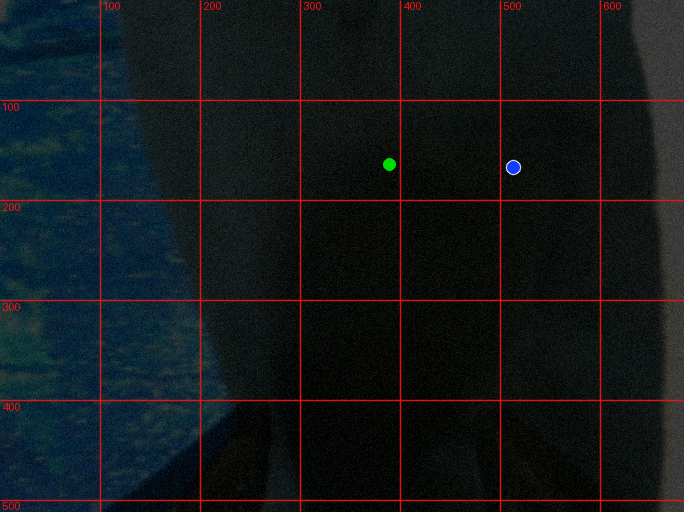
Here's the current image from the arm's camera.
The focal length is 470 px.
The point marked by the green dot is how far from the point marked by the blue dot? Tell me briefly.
Looks like 3.3 cm.
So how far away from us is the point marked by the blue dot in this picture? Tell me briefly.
Close to 12.3 cm.
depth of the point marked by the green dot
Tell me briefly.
Maybe 12.3 cm.
